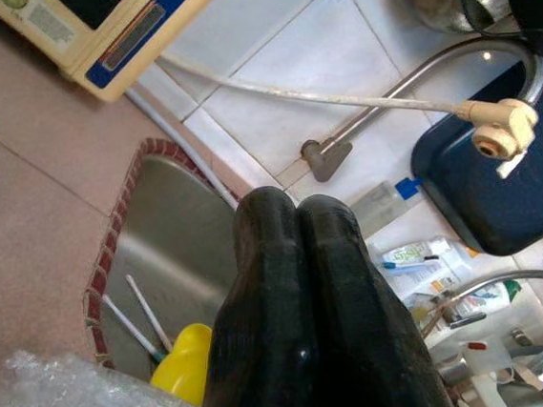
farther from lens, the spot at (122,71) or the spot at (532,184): spot at (532,184)
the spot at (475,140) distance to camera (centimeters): 41.1
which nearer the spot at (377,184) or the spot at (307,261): spot at (307,261)
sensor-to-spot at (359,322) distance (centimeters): 6.0
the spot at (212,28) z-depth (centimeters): 46.3
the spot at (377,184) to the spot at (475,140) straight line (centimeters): 21.1
